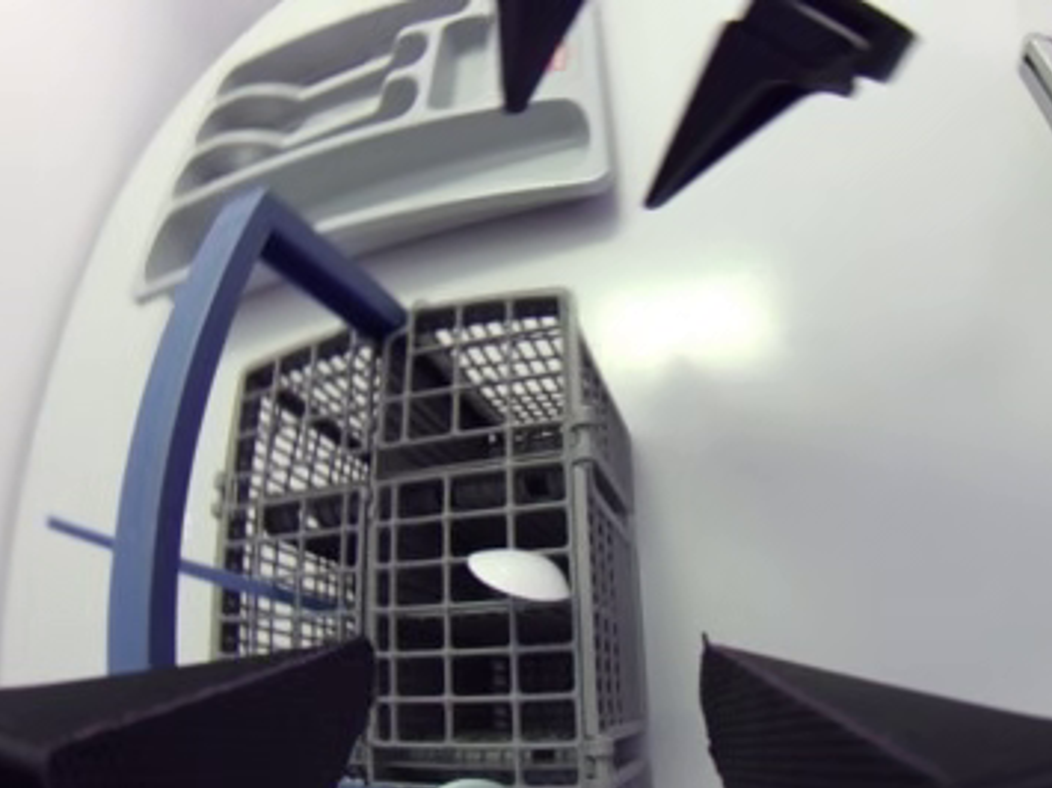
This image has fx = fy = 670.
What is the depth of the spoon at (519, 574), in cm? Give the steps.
Physical size: about 3.0 cm
Endpoints: (468, 567), (568, 581)
Apparent size = sqrt((568 - 468)^2 + (581 - 567)^2) = 101 px
Distance = focal length * physical size / apparent size = 670 * 3.0 / 101 = 19.9 cm
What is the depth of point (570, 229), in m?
0.386
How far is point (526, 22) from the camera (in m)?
0.204
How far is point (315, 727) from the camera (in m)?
0.086
